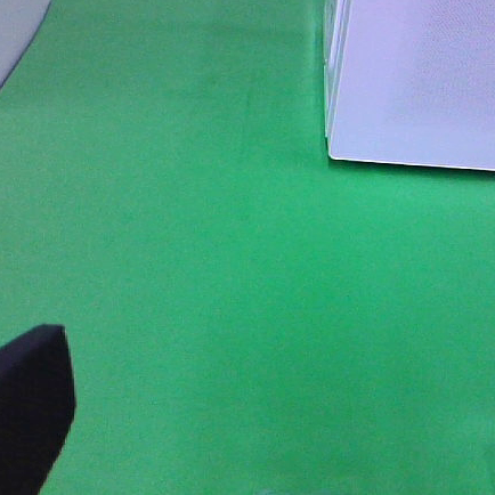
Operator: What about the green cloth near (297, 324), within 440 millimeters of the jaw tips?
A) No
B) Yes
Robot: B
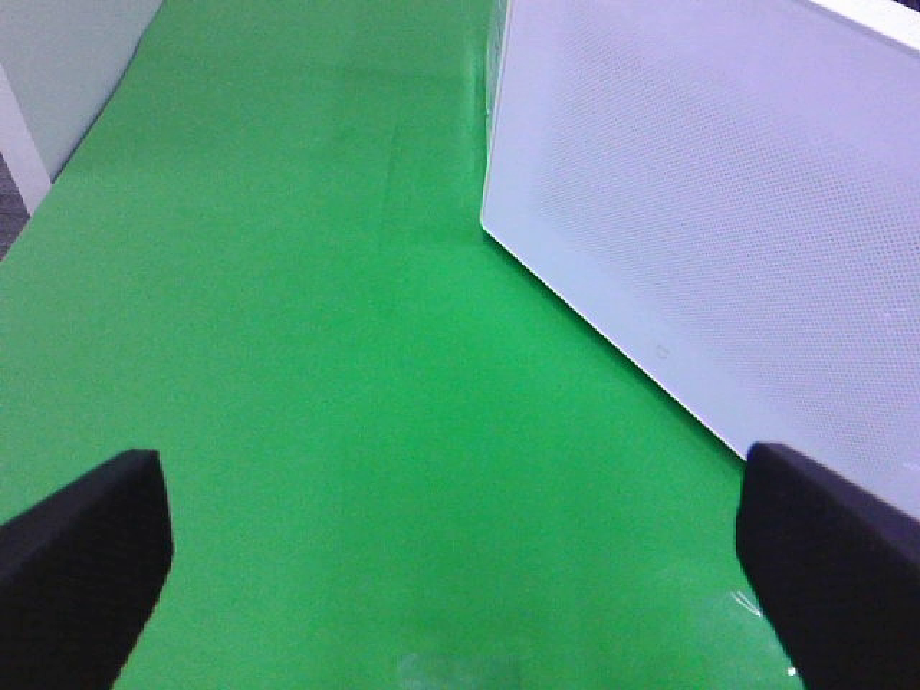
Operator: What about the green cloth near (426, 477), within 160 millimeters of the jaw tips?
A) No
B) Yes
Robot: A
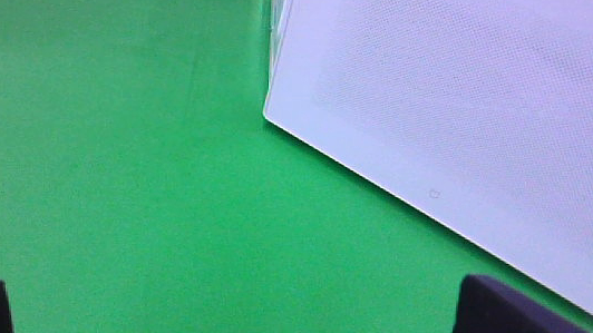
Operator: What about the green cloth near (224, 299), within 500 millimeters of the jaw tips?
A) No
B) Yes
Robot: B
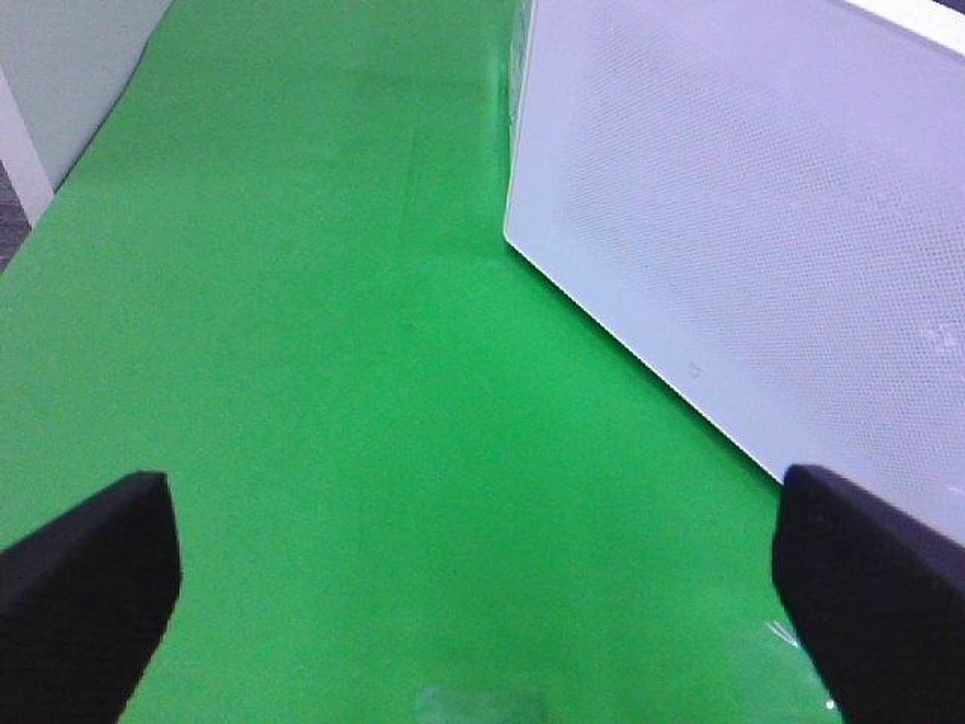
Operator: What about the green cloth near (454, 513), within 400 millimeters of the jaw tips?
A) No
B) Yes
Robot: B
